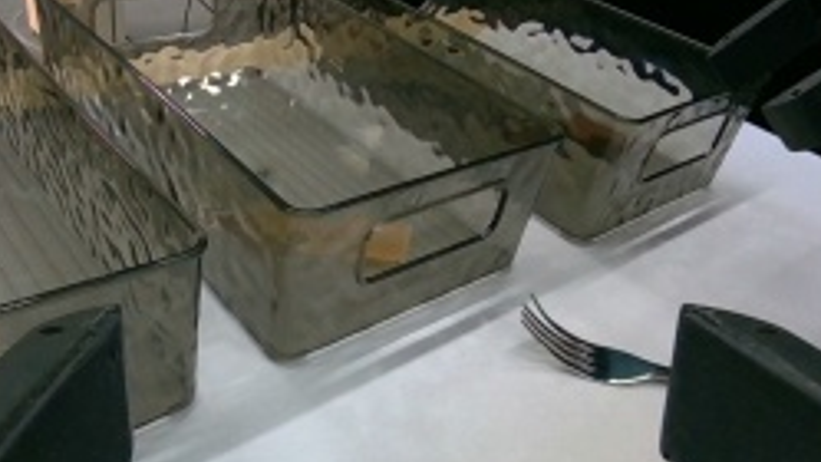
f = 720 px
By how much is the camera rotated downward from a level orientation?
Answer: 33°.
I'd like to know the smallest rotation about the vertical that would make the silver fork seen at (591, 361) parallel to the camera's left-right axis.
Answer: 34°.
